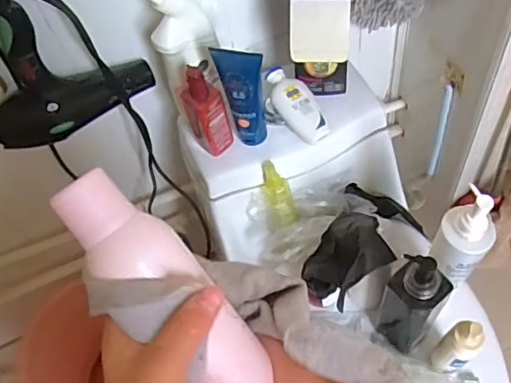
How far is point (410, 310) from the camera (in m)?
0.765
